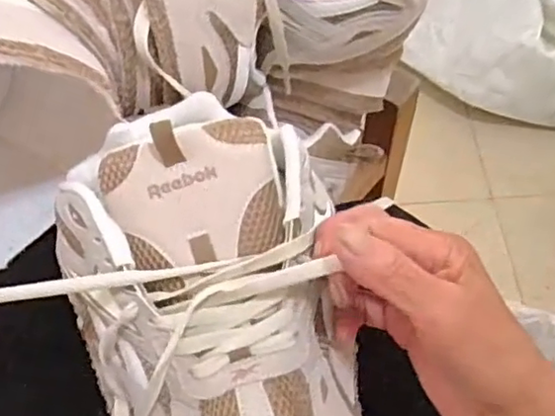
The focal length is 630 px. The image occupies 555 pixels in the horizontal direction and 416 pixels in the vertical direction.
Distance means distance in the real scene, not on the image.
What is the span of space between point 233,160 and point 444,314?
0.407 ft

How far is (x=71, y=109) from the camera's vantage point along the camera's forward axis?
1.312 ft

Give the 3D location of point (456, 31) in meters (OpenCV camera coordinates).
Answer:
(0.305, -0.296, 1.087)

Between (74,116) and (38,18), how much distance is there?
9.1 cm

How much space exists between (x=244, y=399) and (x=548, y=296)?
2.544 ft

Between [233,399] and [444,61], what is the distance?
0.935 m

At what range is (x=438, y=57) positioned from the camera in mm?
1113

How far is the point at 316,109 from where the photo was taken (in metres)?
0.475

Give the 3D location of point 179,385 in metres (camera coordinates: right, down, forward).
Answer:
(-0.048, 0.089, 0.306)

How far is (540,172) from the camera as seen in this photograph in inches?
41.14

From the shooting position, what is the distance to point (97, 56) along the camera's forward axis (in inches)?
13.64

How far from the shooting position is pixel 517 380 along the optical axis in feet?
0.836

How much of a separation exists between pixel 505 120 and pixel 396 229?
2.899 feet

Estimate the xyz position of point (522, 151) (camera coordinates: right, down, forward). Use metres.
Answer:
(0.417, -0.093, 1.068)

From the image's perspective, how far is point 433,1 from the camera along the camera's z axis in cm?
110.8

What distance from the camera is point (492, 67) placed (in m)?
1.035

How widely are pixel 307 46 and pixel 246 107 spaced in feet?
0.192

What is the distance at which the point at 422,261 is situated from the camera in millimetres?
284
